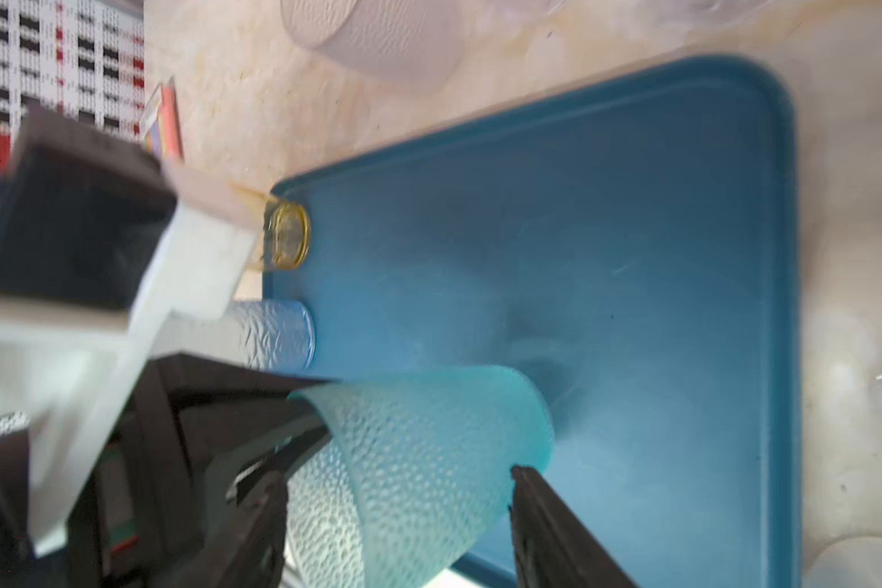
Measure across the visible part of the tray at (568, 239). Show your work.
Real size ≈ 30.3 cm
Edges: (316, 350), (796, 344)
Apparent size = √((796 - 316)² + (350 - 344)²) = 480 px
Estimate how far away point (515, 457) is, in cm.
16.3
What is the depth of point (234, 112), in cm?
45.5
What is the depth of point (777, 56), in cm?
16.5
